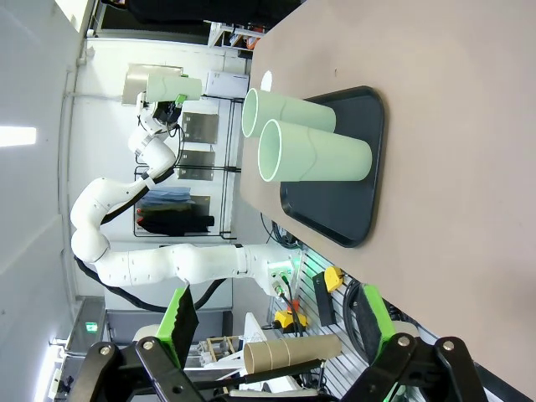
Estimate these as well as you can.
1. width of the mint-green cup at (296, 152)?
Somewhere near 7.2 centimeters.
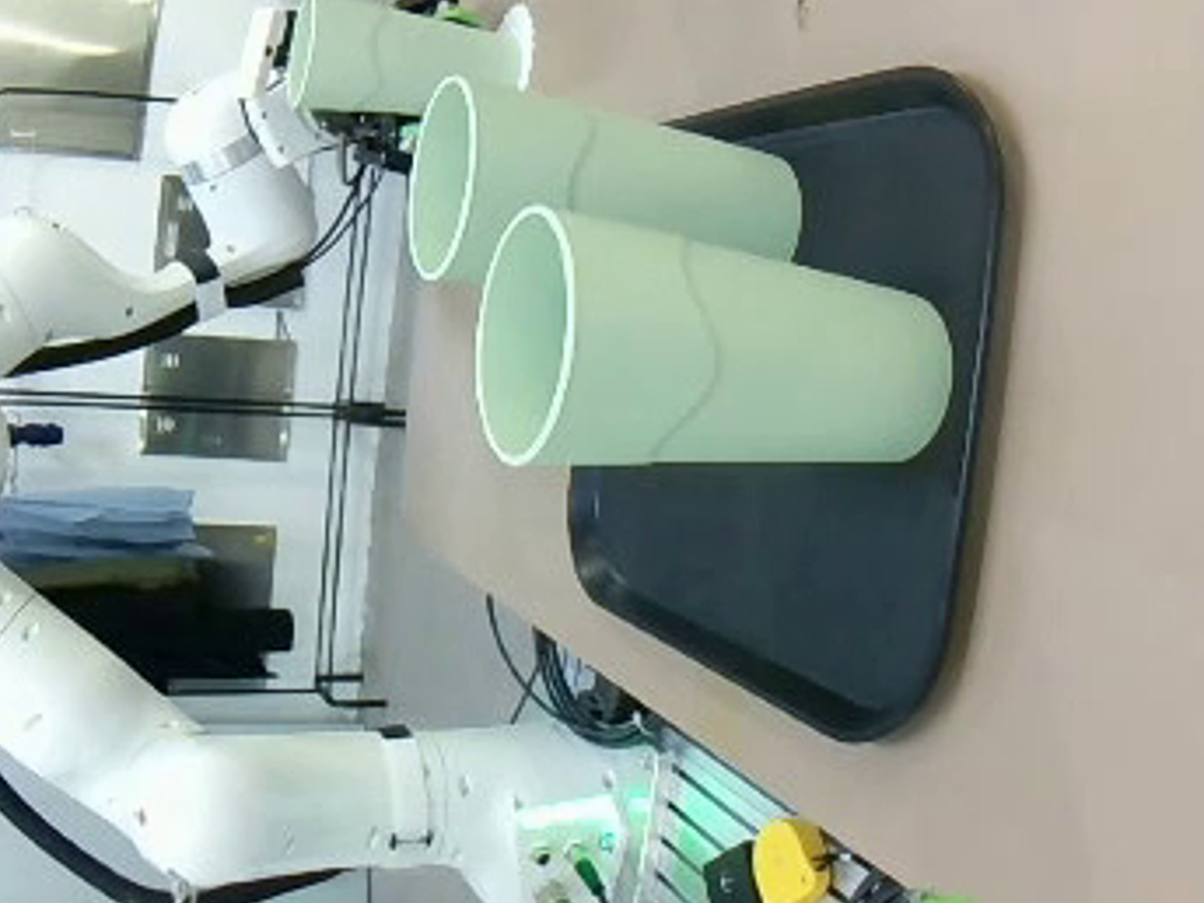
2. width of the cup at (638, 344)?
Somewhere near 7.2 centimeters.
